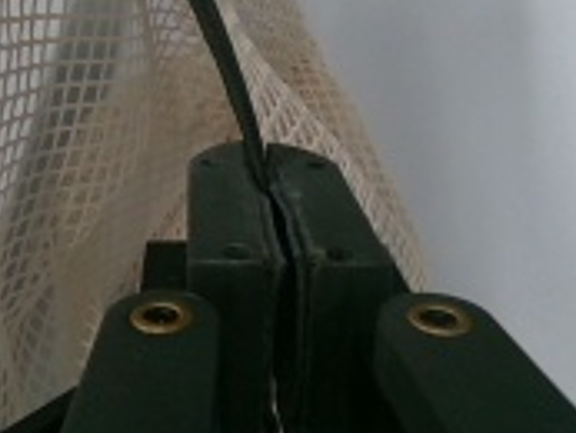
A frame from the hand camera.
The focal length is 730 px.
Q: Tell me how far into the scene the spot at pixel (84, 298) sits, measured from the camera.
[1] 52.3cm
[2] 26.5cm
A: 2
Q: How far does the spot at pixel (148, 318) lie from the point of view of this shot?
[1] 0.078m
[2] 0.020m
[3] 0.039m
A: 1
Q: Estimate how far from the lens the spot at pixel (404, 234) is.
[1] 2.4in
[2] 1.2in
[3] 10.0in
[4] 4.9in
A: 3
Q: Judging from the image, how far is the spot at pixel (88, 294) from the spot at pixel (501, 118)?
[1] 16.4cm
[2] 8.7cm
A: 1
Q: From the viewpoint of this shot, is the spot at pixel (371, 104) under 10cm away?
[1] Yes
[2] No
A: 2
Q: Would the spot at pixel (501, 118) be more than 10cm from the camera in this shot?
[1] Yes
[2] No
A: 1
